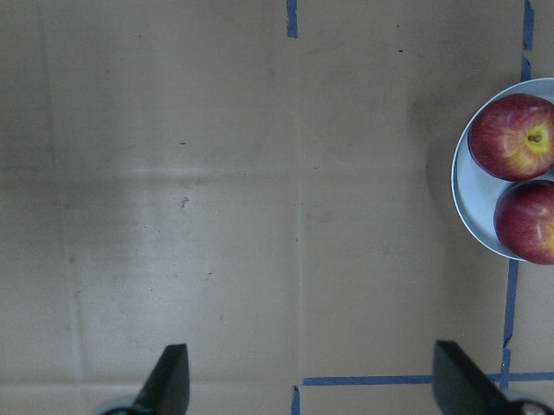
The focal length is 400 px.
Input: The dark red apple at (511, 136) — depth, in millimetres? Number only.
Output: 341
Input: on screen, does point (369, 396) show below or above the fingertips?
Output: below
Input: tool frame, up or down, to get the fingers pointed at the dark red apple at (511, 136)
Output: up
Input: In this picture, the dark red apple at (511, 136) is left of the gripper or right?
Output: right
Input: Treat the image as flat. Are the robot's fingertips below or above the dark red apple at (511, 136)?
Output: below
